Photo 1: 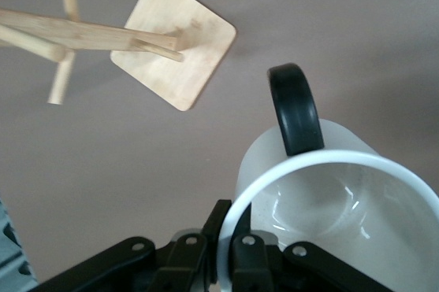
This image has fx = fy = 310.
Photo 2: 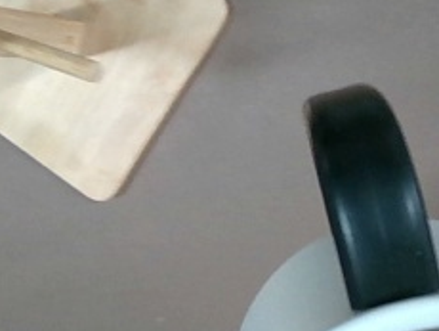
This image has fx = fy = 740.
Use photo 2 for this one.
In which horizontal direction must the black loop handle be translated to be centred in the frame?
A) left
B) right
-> A
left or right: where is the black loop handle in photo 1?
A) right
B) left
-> A
